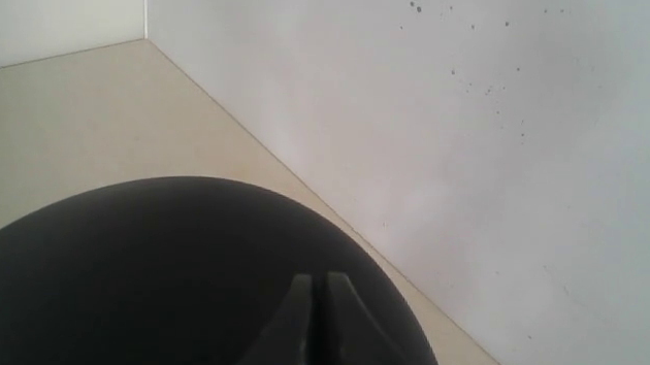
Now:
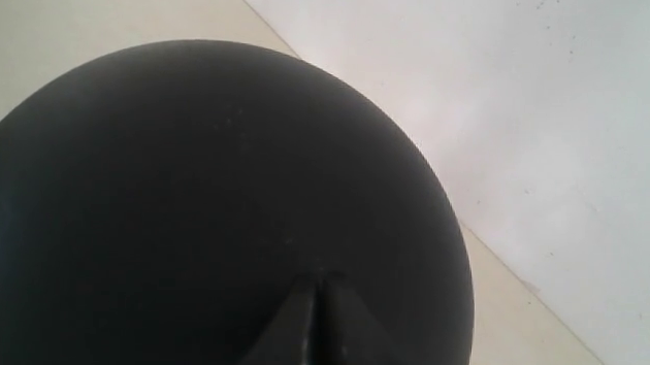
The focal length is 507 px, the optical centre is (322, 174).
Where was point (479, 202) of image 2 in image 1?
[451, 285]
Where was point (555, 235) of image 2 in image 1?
[531, 316]
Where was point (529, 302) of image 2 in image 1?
out of view
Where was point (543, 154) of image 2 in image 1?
[508, 233]
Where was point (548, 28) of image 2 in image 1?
[497, 113]
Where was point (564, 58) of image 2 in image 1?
[517, 140]
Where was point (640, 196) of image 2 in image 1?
[608, 272]
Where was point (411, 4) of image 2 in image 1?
[366, 94]
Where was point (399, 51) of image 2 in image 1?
[359, 138]
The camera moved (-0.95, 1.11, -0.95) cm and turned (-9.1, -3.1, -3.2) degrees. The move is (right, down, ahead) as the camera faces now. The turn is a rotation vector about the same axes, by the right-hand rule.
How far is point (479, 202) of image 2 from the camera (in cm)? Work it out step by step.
In image 1: (451, 285)
Lens distortion: small
Without the rotation = (451, 285) rotated by (9.1, 3.1, 3.2) degrees = (473, 211)
Disparity in y = 211 - 202 = 9 px, too small to triangulate
Estimated depth ≈ 63.5 cm
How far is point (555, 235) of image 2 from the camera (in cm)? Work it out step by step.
In image 1: (531, 316)
Lens distortion: small
Without the rotation = (531, 316) rotated by (9.1, 3.1, 3.2) degrees = (550, 246)
Disparity in y = 246 - 235 = 11 px
Pixels from centre = 246 - 174 = 72 px
Depth = (focal length * move down - pixels from centre * move ahead) / disparity = (507 * 1.11 - 72 * (-0.95)) / 11 = (562.77 - (-68.4)) / 11 = 631.17 / 11 = 57.4 cm
